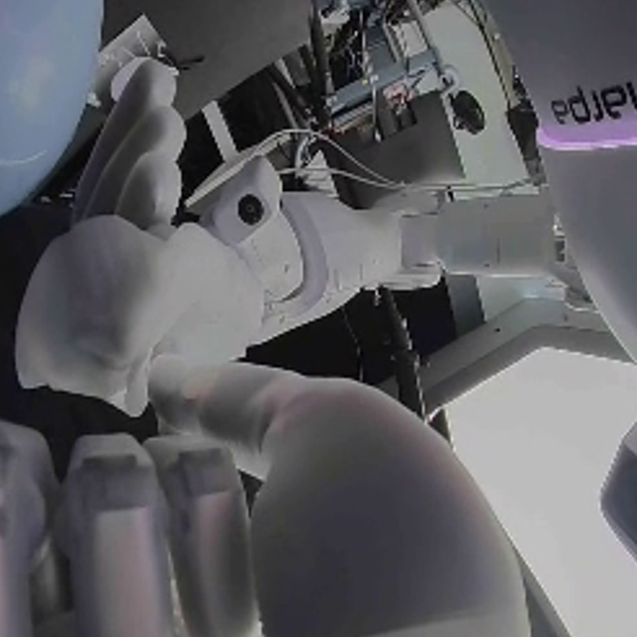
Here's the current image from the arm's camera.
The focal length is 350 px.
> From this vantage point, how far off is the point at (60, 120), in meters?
approximately 0.173 m
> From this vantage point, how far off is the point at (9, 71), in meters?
approximately 0.122 m
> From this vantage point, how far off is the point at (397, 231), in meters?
approximately 0.474 m
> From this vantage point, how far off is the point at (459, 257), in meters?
approximately 0.481 m
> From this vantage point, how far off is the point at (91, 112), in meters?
approximately 0.435 m
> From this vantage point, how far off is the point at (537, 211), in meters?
approximately 0.421 m
